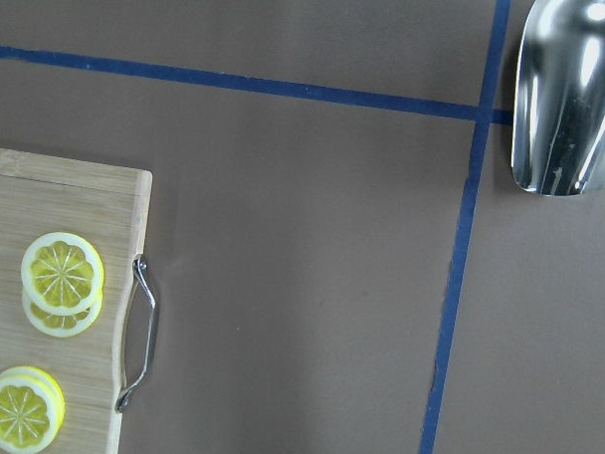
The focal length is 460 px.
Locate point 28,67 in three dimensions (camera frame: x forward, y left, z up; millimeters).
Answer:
(345, 204, 119)

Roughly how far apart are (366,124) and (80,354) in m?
0.267

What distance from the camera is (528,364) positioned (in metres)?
0.332

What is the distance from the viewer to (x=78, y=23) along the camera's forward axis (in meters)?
0.341

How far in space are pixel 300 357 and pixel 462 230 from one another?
0.152 m

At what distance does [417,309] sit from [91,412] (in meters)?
0.254

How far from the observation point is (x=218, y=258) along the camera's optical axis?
34.4 cm

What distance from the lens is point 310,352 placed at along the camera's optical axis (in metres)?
0.343

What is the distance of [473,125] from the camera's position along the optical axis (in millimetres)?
325

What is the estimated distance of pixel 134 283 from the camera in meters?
0.339

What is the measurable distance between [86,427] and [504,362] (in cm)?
31.4

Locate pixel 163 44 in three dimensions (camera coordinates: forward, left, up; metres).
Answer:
(0.337, 0.101, 0.133)

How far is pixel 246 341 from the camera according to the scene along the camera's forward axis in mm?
346

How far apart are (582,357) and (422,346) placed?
0.115 m

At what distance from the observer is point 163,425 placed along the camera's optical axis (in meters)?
0.354

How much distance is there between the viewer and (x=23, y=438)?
33.5cm

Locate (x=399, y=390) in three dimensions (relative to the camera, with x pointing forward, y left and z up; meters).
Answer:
(0.340, -0.072, -0.122)

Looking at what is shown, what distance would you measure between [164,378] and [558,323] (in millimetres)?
295
